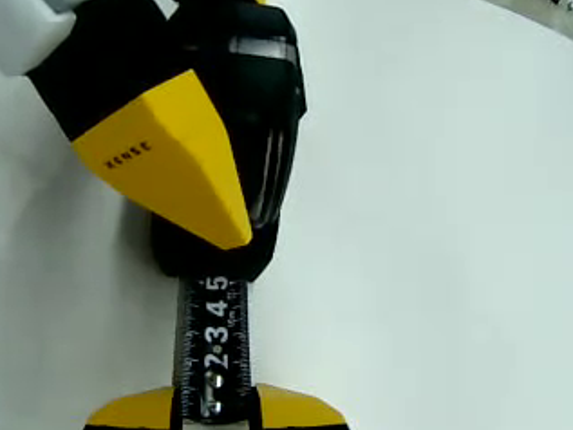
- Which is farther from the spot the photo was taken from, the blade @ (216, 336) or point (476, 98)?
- Point (476, 98), by depth.
